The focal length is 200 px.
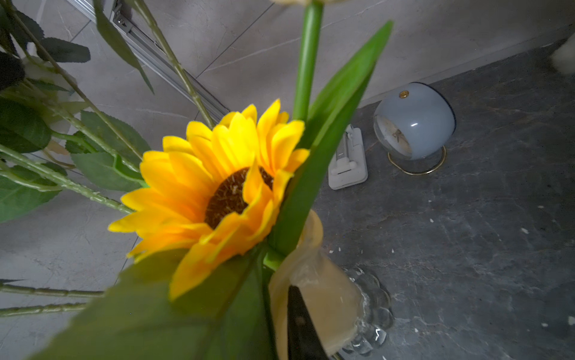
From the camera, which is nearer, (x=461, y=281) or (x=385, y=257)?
(x=461, y=281)

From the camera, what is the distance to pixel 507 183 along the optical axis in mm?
219

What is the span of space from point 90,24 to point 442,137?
24.69 inches

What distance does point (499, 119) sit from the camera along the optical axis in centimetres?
24.7

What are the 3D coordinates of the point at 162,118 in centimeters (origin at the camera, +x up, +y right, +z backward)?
(13.7, -27.2, -48.0)

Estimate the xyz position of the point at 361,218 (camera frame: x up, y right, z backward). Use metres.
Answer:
(-0.055, 0.129, -0.308)

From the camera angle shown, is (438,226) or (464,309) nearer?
(464,309)

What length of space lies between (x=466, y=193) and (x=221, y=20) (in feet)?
1.473

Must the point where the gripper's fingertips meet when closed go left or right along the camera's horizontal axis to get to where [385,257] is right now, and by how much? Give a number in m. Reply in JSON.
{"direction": "right", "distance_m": 0.143}

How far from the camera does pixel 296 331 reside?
66mm

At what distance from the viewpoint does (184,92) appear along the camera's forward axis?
1.675 feet

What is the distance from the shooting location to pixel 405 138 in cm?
24.0

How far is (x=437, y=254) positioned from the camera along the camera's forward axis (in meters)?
0.232

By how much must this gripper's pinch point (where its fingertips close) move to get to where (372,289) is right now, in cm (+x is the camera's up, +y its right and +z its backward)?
(-8.0, 12.2, -16.4)

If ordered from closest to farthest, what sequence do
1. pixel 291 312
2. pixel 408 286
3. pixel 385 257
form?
1. pixel 291 312
2. pixel 408 286
3. pixel 385 257

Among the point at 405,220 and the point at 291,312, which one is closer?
the point at 291,312

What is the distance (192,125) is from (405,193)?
0.291 m

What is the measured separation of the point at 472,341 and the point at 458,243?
86 millimetres

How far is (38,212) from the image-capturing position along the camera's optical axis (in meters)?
0.333

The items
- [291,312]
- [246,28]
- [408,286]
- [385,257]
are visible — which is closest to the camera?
[291,312]

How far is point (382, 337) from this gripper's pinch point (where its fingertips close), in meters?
0.218

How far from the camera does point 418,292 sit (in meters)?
0.228

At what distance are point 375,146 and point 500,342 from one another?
0.252 m

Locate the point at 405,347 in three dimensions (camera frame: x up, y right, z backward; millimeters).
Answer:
(-168, 140, -216)

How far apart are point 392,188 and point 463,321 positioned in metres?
0.154

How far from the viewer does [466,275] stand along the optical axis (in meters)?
0.210

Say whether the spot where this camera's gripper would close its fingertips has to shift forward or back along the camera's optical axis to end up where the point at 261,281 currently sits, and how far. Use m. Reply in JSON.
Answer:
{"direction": "back", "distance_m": 0.018}
